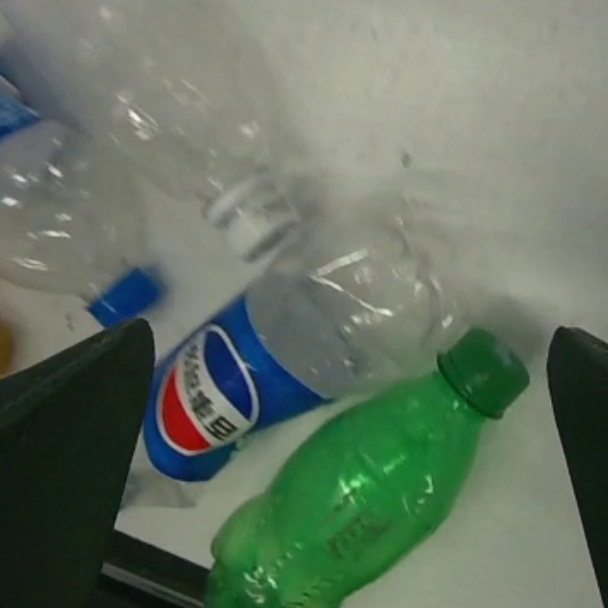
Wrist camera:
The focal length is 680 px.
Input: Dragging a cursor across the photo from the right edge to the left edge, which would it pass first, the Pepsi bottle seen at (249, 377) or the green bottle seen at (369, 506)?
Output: The green bottle.
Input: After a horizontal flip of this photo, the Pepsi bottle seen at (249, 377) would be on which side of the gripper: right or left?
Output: Right.
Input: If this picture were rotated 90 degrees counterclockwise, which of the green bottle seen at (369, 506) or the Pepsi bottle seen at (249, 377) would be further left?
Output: The Pepsi bottle.
